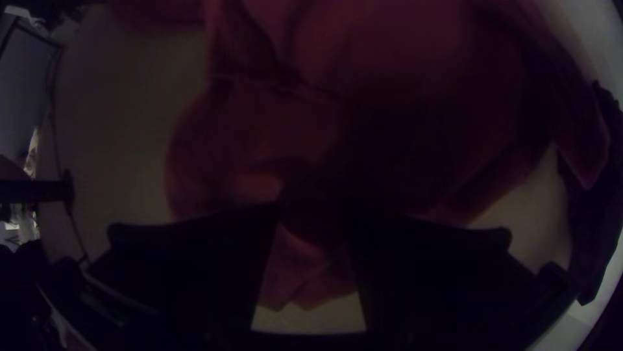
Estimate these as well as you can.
Question: Depth to point <147, 182>, please. I need it in cm.
Answer: roughly 13.9 cm

Question: How far into the scene is point <171, 56>, counting from the camera? I need it in cm.
Answer: roughly 14.7 cm

Question: Can you tell if point <294, 331> is more than 8 cm away from the camera?
Answer: yes

Question: What's the z-distance of point <159, 75> from the camera? I need it in cm.
Answer: roughly 14.6 cm

Question: between point <265, 320> and point <172, 108> which is further from camera
Answer: point <172, 108>

Question: Tell me if point <175, 116> is nearer to the camera than 7.9 cm.
Answer: no

Question: If I drew a straight line from point <147, 182> to point <265, 320>, how long would it be? I need it in cm.
Answer: roughly 13.7 cm

Question: how far is point <159, 75> from point <175, 116> in real life
I need it in cm.
Answer: roughly 4.5 cm

